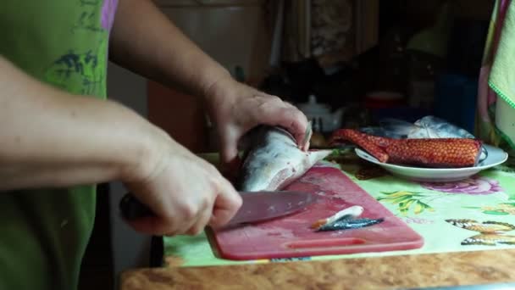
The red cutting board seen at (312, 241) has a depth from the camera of 1.4 m.
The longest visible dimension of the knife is 0.3 m.
